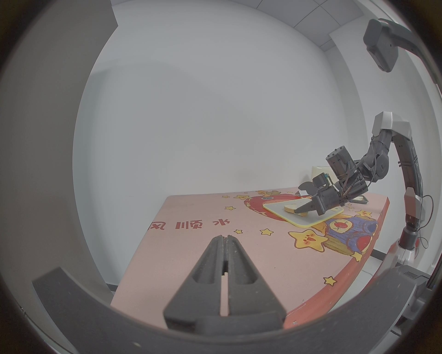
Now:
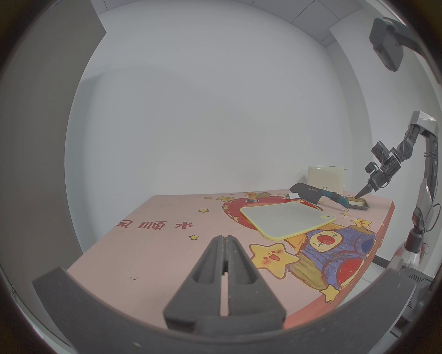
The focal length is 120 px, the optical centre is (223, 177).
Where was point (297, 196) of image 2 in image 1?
[306, 193]
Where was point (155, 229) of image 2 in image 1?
[195, 228]
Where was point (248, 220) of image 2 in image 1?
[274, 214]
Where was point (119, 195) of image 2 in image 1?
[131, 196]
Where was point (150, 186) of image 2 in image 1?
[165, 186]
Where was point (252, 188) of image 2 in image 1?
[262, 187]
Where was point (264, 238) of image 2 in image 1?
[295, 227]
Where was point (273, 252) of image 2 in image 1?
[308, 236]
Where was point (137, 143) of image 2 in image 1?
[151, 143]
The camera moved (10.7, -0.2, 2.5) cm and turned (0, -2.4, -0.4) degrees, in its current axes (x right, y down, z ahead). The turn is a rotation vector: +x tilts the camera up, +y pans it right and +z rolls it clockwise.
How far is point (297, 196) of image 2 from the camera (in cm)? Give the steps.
In image 1: (306, 193)
Lens distortion: too large to triangulate
Depth ≈ 49.8 cm
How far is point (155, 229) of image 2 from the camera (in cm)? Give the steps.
In image 1: (195, 228)
Lens distortion: too large to triangulate
Depth ≈ 25.0 cm
